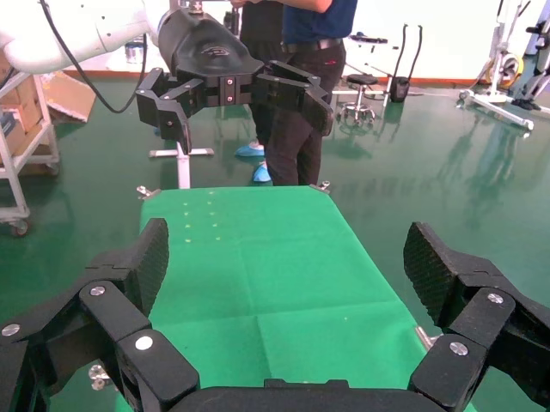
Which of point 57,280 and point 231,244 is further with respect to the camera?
point 57,280

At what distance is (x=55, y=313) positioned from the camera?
0.092m

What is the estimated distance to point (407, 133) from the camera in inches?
135.73

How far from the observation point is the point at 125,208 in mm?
2104

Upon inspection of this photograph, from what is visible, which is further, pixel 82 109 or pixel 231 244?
pixel 82 109

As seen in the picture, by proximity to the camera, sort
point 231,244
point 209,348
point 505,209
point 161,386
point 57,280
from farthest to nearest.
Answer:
point 505,209 > point 57,280 > point 231,244 > point 209,348 > point 161,386

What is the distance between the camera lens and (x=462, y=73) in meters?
4.507

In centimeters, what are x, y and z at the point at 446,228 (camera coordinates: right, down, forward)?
(101.8, 13.6, 224.8)

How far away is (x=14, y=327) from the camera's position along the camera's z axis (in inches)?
3.45

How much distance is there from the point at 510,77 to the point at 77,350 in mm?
4864

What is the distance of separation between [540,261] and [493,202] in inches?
23.02

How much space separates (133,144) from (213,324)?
2.382 metres

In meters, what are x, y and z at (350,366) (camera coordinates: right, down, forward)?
(0.132, 0.284, 0.659)

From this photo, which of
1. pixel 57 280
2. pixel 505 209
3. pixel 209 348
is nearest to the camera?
pixel 209 348

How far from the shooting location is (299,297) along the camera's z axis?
79.7 cm

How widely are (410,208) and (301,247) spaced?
5.555ft

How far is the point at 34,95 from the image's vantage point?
2.225 meters

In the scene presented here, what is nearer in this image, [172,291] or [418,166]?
[172,291]

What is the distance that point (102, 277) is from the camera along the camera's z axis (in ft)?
0.347

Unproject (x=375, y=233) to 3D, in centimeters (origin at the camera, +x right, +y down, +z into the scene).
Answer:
(57.9, 16.3, 219.0)

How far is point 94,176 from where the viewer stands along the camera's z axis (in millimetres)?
2397

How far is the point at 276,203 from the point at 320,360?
1.727 ft

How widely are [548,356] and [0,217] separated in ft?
7.576
